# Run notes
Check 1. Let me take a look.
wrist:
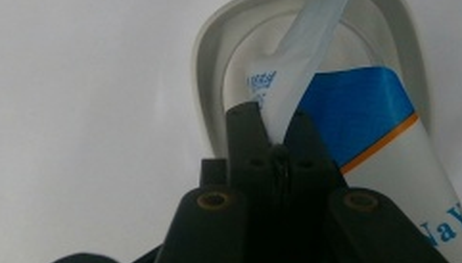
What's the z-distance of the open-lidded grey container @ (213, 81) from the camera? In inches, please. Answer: 5.3 in.
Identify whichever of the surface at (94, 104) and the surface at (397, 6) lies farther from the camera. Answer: The surface at (94, 104).
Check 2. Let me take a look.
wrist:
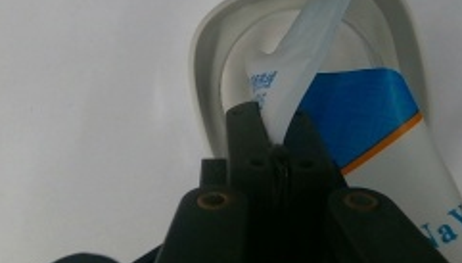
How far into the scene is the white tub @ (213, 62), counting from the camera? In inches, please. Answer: 5.3 in.
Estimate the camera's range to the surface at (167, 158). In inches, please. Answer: 9.5 in.
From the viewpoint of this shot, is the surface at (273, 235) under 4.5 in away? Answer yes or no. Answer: Yes.
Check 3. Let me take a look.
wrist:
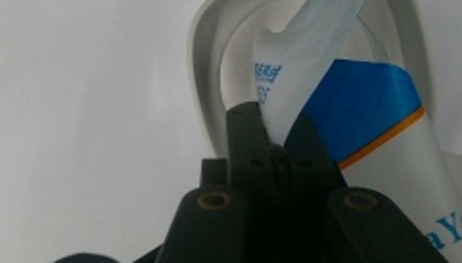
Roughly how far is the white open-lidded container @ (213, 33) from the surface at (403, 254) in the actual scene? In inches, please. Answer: 3.3 in.
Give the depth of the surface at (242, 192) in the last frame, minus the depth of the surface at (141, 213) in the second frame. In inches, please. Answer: -6.5 in.
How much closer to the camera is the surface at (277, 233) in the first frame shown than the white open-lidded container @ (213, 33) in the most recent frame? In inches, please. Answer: 1.5 in.
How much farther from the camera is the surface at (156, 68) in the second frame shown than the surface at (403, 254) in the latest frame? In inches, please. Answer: 6.7 in.
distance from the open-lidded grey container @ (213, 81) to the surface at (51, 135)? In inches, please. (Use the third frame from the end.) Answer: 5.8 in.
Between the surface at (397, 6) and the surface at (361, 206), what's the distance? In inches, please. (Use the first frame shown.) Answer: 3.2 in.
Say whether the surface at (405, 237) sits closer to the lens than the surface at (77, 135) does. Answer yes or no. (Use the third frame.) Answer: Yes.
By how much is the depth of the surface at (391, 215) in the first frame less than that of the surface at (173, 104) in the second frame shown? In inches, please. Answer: 6.4 in.
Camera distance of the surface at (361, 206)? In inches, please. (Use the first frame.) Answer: 3.0 in.
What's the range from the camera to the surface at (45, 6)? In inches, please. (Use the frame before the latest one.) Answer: 9.1 in.
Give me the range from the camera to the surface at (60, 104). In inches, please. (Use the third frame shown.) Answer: 9.3 in.
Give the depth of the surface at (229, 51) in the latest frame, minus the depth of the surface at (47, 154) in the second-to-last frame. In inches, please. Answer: -4.1 in.
